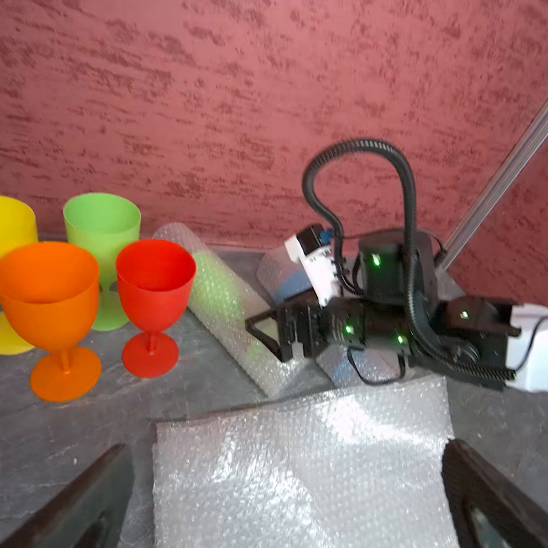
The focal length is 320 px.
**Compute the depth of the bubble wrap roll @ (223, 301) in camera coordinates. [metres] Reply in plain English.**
Looking through the camera, the bubble wrap roll @ (223, 301) is about 0.468 m away.

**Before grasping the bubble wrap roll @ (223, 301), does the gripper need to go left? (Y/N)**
Y

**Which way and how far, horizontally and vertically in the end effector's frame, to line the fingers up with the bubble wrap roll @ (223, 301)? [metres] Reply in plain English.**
To line the gripper up with the bubble wrap roll @ (223, 301) in its own frame, it should move 0.094 m left and 0.151 m down.

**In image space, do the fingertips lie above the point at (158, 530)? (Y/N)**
Y.

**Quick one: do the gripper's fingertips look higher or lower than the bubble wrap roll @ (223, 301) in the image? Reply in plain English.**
In the image, the gripper's fingertips appear lower than the bubble wrap roll @ (223, 301).

